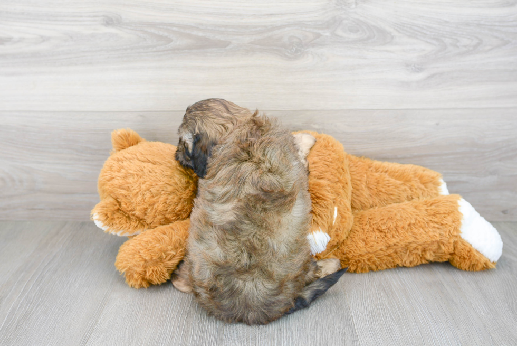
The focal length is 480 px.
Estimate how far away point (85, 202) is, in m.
0.75
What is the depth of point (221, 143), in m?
0.55
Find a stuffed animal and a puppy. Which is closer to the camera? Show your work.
Stuffed animal: pixel (338, 196), depth ≈ 60.2 cm
Puppy: pixel (247, 216), depth ≈ 52.4 cm
Comparison: 52.4 < 60.2
Answer: puppy
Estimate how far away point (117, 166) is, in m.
0.62
